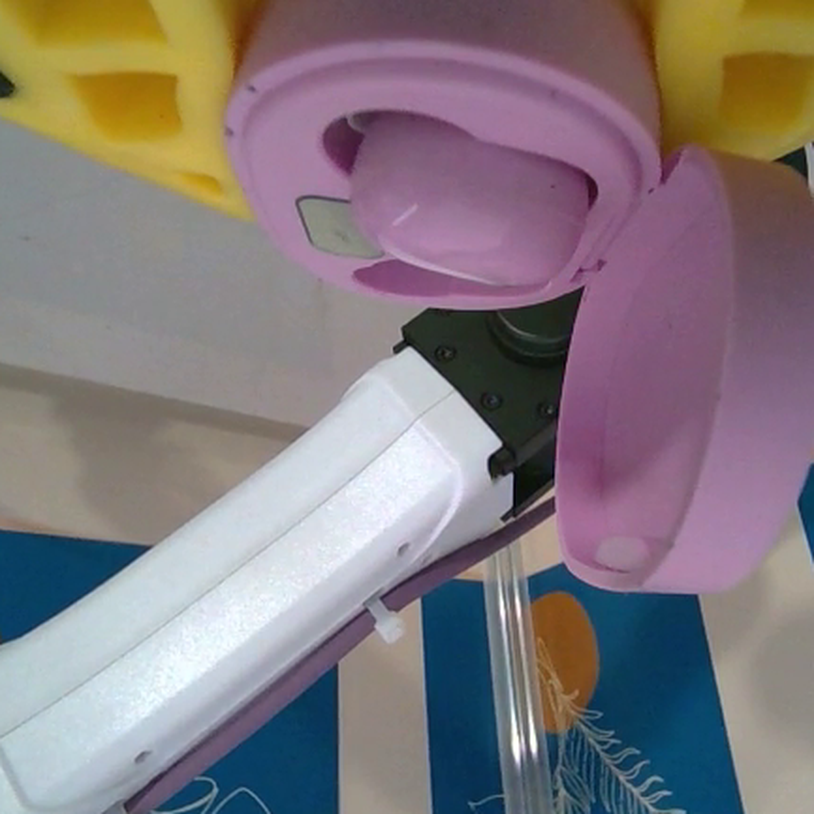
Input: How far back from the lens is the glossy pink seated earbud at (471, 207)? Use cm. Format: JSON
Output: {"result_cm": 5.8}
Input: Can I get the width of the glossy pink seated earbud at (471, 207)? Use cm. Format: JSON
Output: {"result_cm": 1.1}
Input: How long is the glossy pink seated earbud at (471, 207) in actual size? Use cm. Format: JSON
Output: {"result_cm": 2.0}
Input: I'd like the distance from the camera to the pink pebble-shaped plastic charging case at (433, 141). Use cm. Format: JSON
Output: {"result_cm": 5.7}
